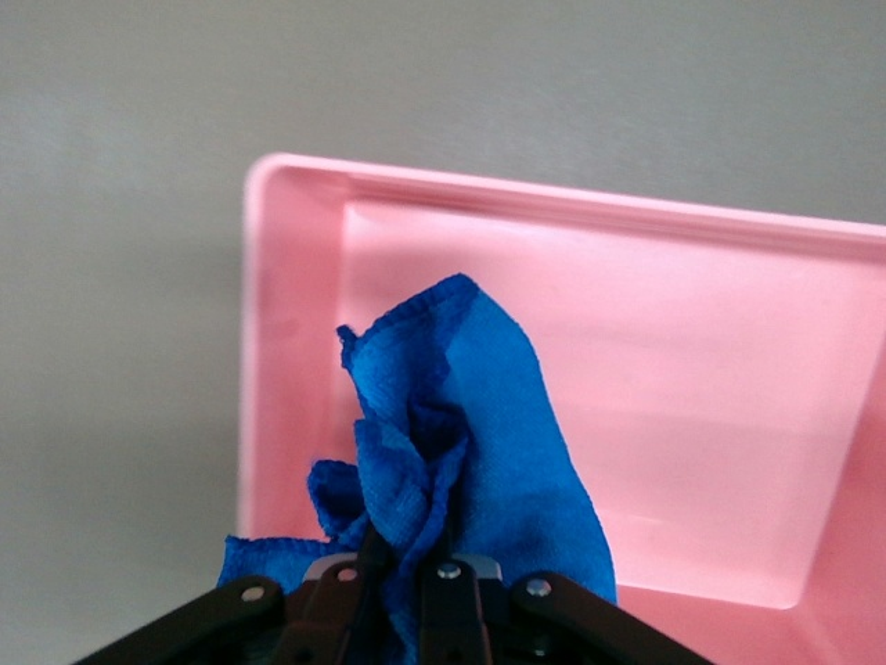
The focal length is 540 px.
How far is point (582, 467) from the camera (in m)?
0.319
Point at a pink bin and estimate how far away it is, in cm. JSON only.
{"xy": [709, 340], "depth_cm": 29.7}
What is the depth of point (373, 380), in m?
0.134
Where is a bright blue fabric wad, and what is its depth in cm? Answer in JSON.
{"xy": [460, 423], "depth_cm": 13.6}
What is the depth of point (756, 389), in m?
0.301
